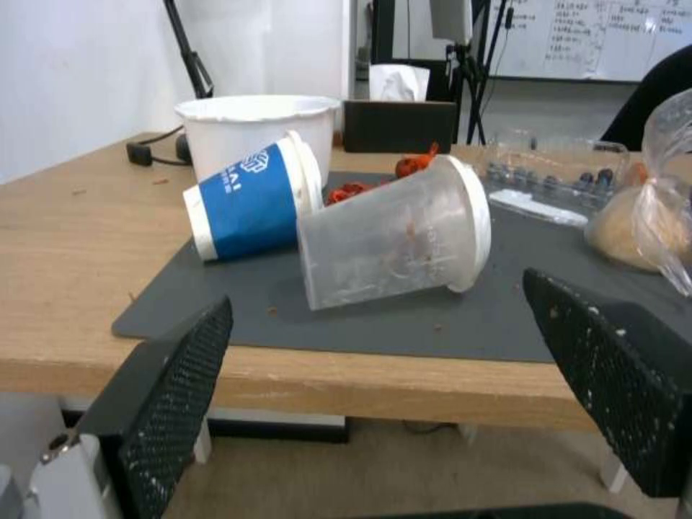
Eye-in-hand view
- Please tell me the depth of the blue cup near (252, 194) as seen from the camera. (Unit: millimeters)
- approximately 333 millimeters
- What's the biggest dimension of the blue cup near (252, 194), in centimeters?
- approximately 12.9 centimeters
